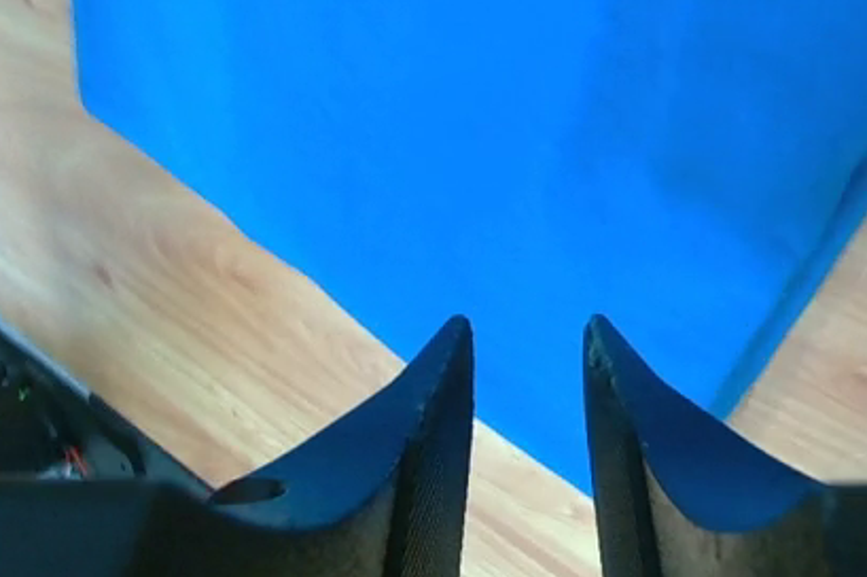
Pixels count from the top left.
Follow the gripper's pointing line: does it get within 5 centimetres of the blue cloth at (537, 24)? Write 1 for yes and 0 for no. 1
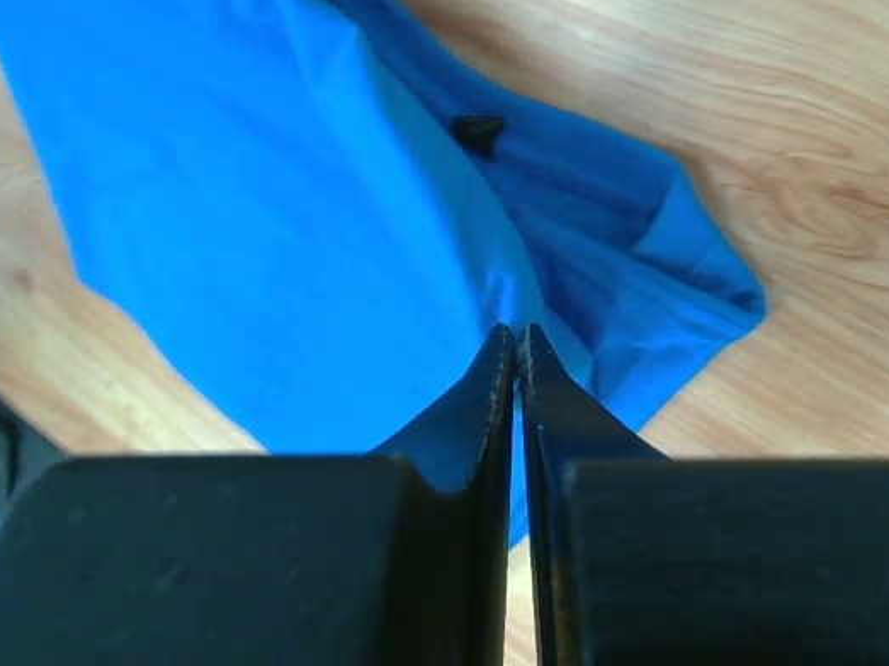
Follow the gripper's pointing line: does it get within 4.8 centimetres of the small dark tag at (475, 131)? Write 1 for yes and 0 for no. 1
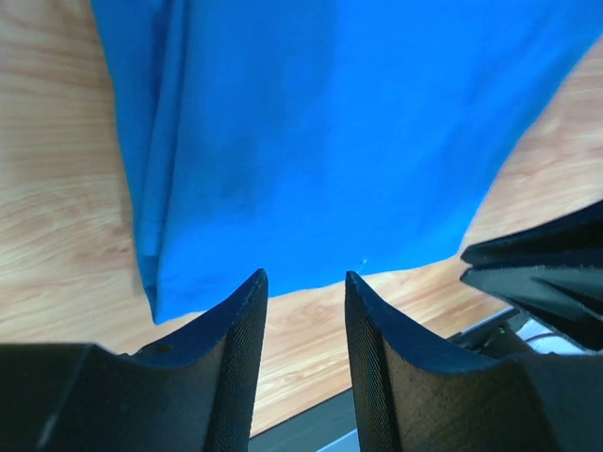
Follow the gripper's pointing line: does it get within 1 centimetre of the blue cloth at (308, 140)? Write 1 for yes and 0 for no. 0
